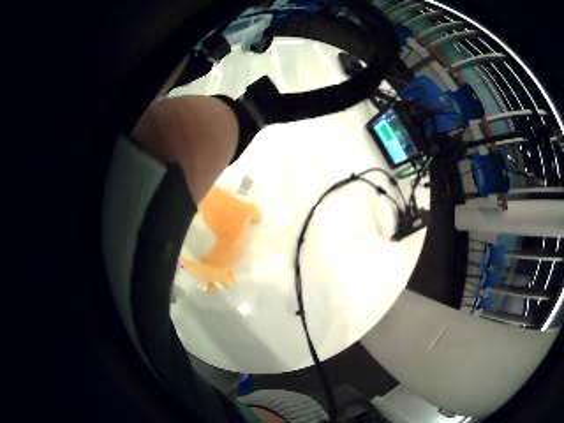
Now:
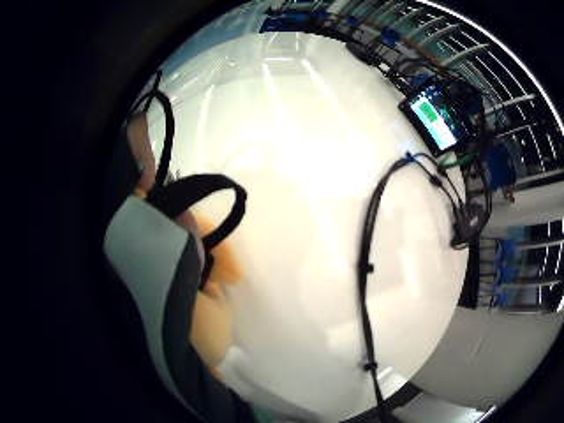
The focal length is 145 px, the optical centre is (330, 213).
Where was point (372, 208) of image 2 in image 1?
[316, 211]
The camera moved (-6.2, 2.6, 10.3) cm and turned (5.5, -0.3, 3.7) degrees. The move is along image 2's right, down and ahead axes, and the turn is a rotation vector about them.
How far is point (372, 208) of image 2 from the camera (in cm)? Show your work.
In image 1: (316, 211)
Lens distortion: small
Without the rotation = (316, 211) rotated by (-5.5, 0.3, -3.7) degrees = (317, 226)
Disparity in x = 317 - 372 = -55 px
Pixels from centre = 317 - 330 = -13 px
Depth = (focal length * move right - pixels from centre * move ahead) / disparity = (145 * (-6.2) - (-13) * 10.3) / (-55) = (-899 - (-133.9)) / (-55) = -765.1 / (-55) = 13.9 cm
